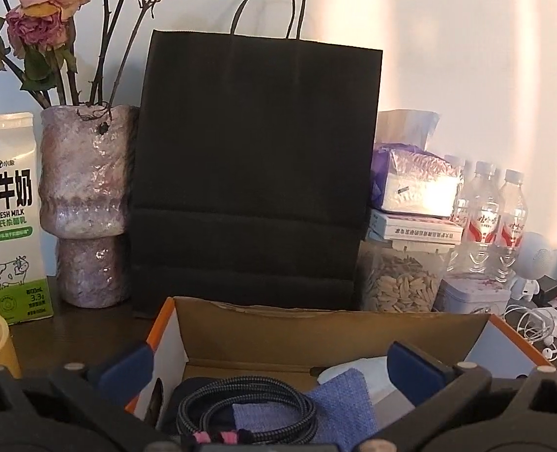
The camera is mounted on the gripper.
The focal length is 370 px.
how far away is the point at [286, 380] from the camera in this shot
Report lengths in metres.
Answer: 0.319
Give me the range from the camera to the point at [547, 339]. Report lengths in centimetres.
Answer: 40.2
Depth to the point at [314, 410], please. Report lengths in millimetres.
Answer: 214
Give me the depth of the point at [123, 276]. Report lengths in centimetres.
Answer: 42.2
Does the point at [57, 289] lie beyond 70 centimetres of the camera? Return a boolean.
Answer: false
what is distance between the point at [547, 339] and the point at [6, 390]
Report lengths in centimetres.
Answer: 57.8
